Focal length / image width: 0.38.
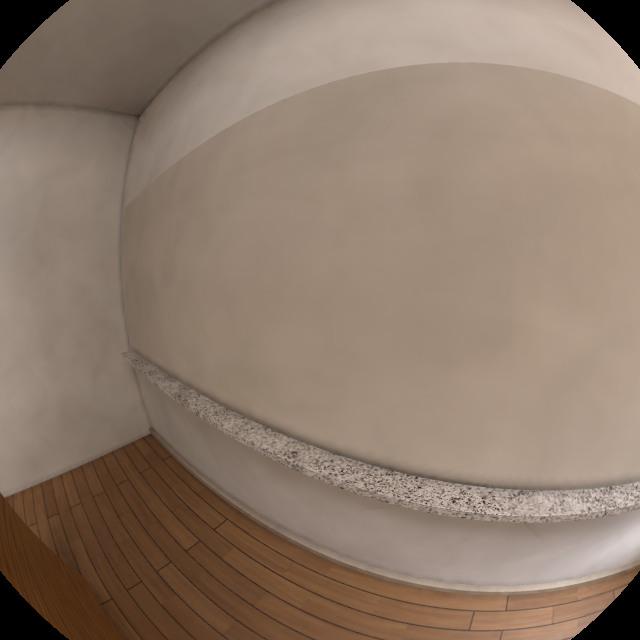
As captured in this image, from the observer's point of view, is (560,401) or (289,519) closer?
(560,401)

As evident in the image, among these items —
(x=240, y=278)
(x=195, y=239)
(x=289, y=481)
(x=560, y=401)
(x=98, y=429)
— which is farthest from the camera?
(x=98, y=429)

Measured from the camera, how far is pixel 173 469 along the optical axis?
1.418m

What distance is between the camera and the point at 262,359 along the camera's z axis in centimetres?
69.8

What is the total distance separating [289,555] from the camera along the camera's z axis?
88.1 cm

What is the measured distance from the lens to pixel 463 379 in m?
0.432

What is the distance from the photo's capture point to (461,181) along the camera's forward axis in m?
0.363

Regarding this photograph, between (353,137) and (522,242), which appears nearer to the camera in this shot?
(522,242)

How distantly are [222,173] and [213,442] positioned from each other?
4.172ft

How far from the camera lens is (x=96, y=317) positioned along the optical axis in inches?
53.04

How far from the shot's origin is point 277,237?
1.950 ft

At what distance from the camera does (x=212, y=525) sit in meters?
1.013

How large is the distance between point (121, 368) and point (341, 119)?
223.4 centimetres

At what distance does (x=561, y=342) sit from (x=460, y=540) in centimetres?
79.9

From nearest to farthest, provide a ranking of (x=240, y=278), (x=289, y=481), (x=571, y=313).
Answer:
1. (x=571, y=313)
2. (x=240, y=278)
3. (x=289, y=481)

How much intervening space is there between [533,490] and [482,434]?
10.47 inches

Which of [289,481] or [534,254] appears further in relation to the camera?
[289,481]

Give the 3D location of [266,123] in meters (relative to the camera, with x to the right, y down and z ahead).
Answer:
(-0.157, -0.576, 0.545)

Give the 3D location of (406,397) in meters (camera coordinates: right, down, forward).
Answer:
(0.192, 0.172, 0.501)

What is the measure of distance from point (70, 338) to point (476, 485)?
2.395 meters

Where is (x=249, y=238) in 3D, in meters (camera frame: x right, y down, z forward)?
(-0.198, -0.228, 0.642)

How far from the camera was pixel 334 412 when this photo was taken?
605 mm

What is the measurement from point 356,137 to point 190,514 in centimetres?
197.9
